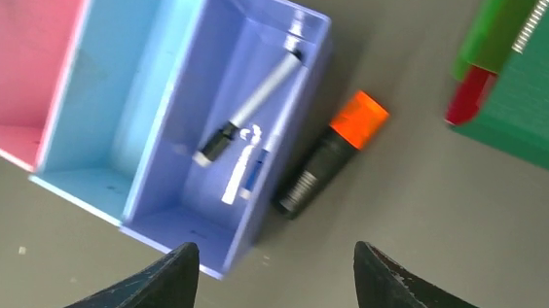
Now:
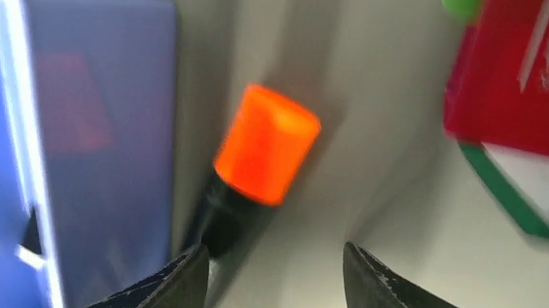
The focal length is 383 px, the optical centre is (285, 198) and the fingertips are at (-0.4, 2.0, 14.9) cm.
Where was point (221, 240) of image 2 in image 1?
[322, 165]
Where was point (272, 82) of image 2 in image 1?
[369, 91]
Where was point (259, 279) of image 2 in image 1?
[330, 200]
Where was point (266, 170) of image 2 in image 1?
[358, 129]
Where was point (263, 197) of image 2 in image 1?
[353, 143]
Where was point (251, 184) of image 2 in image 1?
[349, 135]
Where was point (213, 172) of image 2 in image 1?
[329, 128]
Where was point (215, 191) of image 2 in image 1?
[328, 137]
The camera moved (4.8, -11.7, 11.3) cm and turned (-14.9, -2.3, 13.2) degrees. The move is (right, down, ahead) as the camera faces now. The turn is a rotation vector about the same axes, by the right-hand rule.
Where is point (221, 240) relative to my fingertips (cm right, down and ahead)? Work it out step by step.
In image 1: (322, 165)
Lens distortion: small
Without the rotation = (322, 165) rotated by (14.9, 2.3, -13.2) degrees = (319, 50)
Shift in y = 50 − 240 = -190 px
Pixels from centre = 50 − 198 = -148 px
Depth = (focal length × move down − pixels from centre × move ahead) / shift = (383 × (-11.7) − (-148) × 11.3) / (-190) = (-4481.1 − (-1672.4)) / (-190) = -2808.7 / (-190) = 14.8 cm
Right of the camera = (x − centre x) × depth / focal length = (221 − 285) × 14.8 / 383 = -2.5 cm
Down from the camera = (y − centre y) × depth / focal length = (240 − 198) × 14.8 / 383 = 1.6 cm
From the fingertips = (right, down, depth) − fingertips = (-2.5, 1.6, 14.8) − (-0.4, 2.0, 14.9) = (-2.1, -0.4, -0.1) cm
If I closed now, would that point be between the fingertips? maybe
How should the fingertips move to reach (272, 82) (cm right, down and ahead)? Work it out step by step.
In image 1: (369, 91)
Lens distortion: small
Without the rotation = (369, 91) rotated by (14.9, 2.3, -13.2) degrees = (354, -50)
Shift in y = -50 − 82 = -132 px
Pixels from centre = -50 − 198 = -248 px
Depth = (focal length × move down − pixels from centre × move ahead) / shift = (383 × (-11.7) − (-248) × 11.3) / (-132) = (-4481.1 − (-2802.4)) / (-132) = -1678.7 / (-132) = 12.7 cm
Right of the camera = (x − centre x) × depth / focal length = (272 − 285) × 12.7 / 383 = -0.4 cm
Down from the camera = (y − centre y) × depth / focal length = (82 − 198) × 12.7 / 383 = -3.8 cm
From the fingertips = (right, down, depth) − fingertips = (-0.4, -3.8, 12.7) − (-0.4, 2.0, 14.9) = (0.0, -5.8, -2.2) cm
If I closed now, would that point be between the fingertips? no
